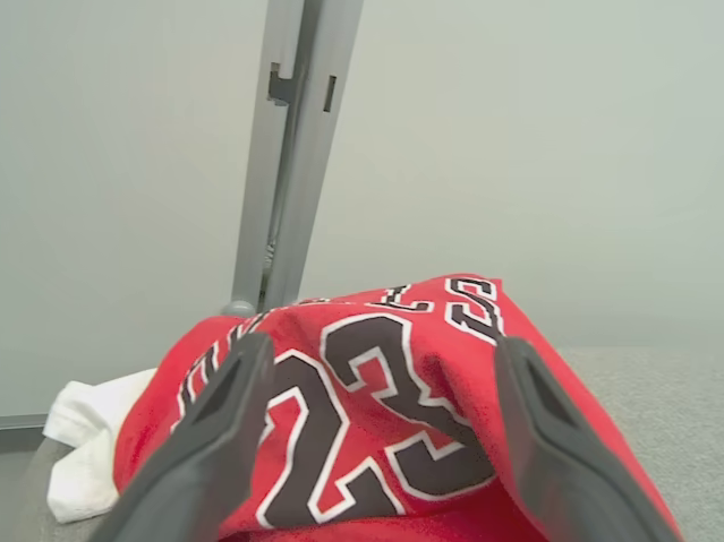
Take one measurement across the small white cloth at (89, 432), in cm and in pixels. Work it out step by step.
Real size ~ 7.6 cm
Edge pixels: (63, 522), (104, 383)
Size in the image = sqrt((104 - 63)**2 + (522 - 383)**2) = 145 px
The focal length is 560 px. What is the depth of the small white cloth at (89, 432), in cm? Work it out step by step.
Distance = focal length * real size / size in the image = 560 * 7.6 / 145 = 29.4 cm
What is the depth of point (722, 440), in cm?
39.9
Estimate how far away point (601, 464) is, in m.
0.078
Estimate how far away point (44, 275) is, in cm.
55.0
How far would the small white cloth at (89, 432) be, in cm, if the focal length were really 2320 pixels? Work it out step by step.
Distance = focal length * real size / size in the image = 2320 * 7.6 / 145 = 121.6 cm
